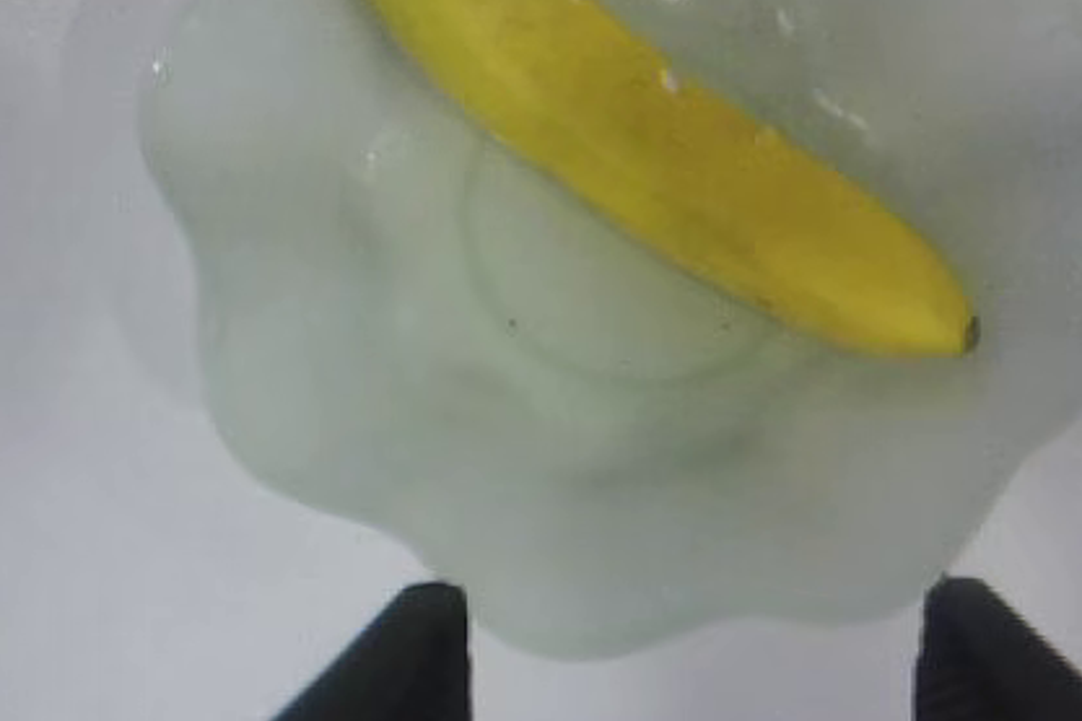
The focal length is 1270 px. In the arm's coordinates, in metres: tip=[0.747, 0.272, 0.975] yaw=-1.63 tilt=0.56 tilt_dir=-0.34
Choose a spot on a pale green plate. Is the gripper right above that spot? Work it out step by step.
Pale green plate: at (364, 408)
Going straight down, the gripper lands at: (545, 595)
Error right in the picture ≈ -0.045 m
Error up in the picture ≈ 0.044 m
Picture right, in the arm's axes = (cos(yaw), sin(yaw)) = (cos(-1.63), sin(-1.63)) = (-0.059, -0.998)
Picture up, in the arm's axes = (-sin(yaw), cos(yaw)) = (0.998, -0.059)
Move = error right × picture right + error up × picture up = -0.045 × (-0.059, -0.998) + 0.044 × (0.998, -0.059) = (0.047, 0.042) m
Goal = tip + move = (0.747, 0.272) + (0.047, 0.042) = (0.794, 0.314) m
Length of the move = √(0.047² + 0.042²) = 0.063 m
Lined up (within 0.02 m)? 0.063 ≥ 0.02, so no
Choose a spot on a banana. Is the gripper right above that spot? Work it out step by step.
Banana: at (624, 120)
Going straight down, the gripper lands at: (545, 595)
Error right in the picture ≈ 0.014 m
Error up in the picture ≈ 0.110 m
Picture right, in the arm's axes = (cos(yaw), sin(yaw)) = (cos(-1.63), sin(-1.63)) = (-0.059, -0.998)
Picture up, in the arm's axes = (-sin(yaw), cos(yaw)) = (0.998, -0.059)
Move = error right × picture right + error up × picture up = 0.014 × (-0.059, -0.998) + 0.110 × (0.998, -0.059) = (0.109, -0.020) m
Goal = tip + move = (0.747, 0.272) + (0.109, -0.020) = (0.856, 0.252) m
Length of the move = √(0.109² + (-0.020)²) = 0.111 m
Lined up (within 0.02 m)? 0.111 ≥ 0.02, so no
